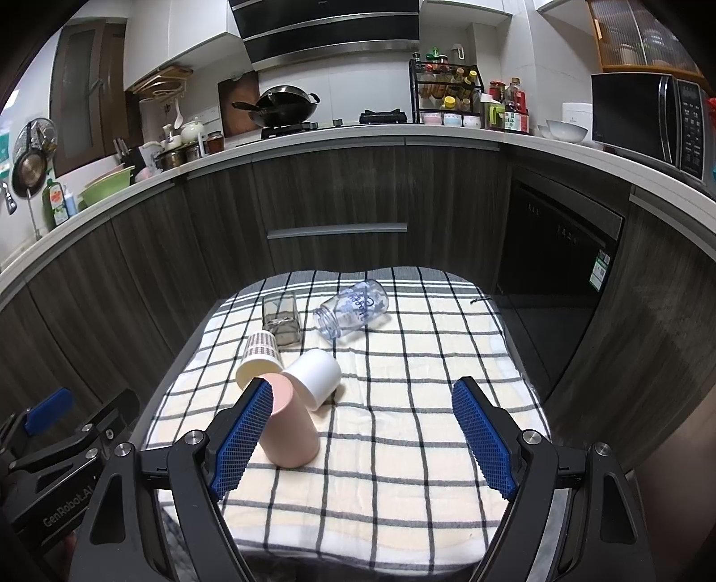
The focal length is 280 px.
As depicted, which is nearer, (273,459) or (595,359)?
(273,459)

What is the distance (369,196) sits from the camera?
1.003m

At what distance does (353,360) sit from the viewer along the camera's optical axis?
1.434 feet

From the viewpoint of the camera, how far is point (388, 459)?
0.294 m

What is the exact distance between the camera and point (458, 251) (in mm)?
1102

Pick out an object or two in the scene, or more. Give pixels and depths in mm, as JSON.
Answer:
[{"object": "white cup", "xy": [316, 374], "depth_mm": 340}, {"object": "pink cup", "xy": [289, 423], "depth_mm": 254}]

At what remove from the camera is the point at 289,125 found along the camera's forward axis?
1061 millimetres

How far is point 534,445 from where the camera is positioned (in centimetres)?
6.6

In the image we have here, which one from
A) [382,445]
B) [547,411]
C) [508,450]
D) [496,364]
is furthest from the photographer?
[547,411]

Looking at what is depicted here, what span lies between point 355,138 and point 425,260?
57.9 centimetres

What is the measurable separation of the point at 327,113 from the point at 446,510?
1.698 m

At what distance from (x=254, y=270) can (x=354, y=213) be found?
1.829 feet

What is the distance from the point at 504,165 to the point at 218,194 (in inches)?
46.90

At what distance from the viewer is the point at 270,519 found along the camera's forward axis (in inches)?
9.03

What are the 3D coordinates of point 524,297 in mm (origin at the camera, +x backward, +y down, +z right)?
(-869, -38, 582)

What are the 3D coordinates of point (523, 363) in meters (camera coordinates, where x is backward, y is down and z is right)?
(-0.870, 0.204, 0.590)

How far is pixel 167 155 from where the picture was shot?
3.891 feet

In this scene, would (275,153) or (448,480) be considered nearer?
(448,480)
